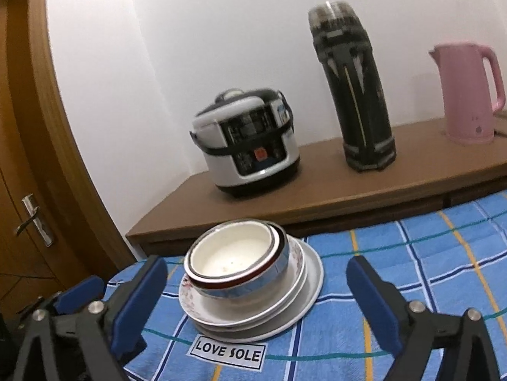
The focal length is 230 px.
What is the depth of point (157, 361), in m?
0.221
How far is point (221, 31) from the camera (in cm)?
62.1
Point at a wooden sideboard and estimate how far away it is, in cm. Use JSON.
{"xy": [338, 192], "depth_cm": 37.8}
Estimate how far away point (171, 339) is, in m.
0.253
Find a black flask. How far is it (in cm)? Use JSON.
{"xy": [353, 94], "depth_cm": 33.8}
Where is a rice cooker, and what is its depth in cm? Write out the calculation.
Location: (246, 147)
Edge pixels: (204, 159), (293, 116)
Size in pixels = sqrt((293 - 204)^2 + (159 - 116)^2) = 99 px
Actual size ≈ 20.4 cm
Distance = focal length * actual size / size in pixels = 230 * 20.4 / 99 = 47.4 cm
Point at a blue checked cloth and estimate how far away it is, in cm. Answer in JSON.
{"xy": [433, 276], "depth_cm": 20.5}
